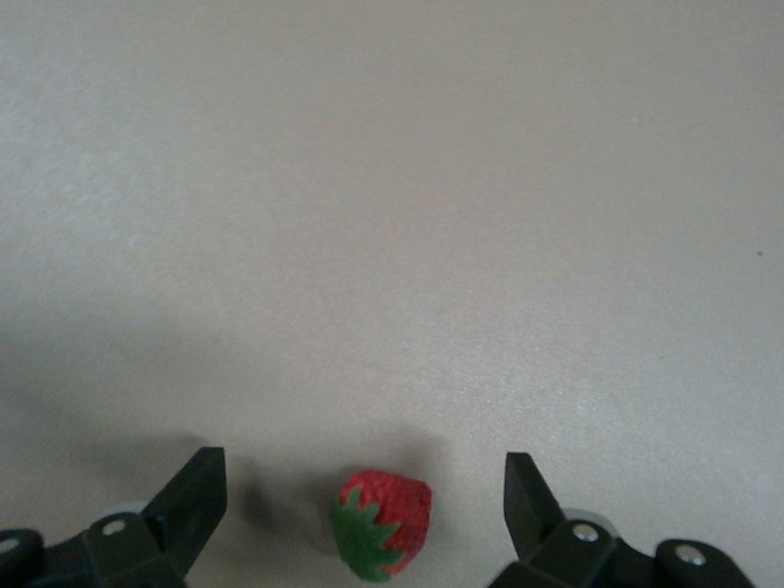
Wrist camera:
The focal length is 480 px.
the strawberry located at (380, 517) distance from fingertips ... 0.02 m
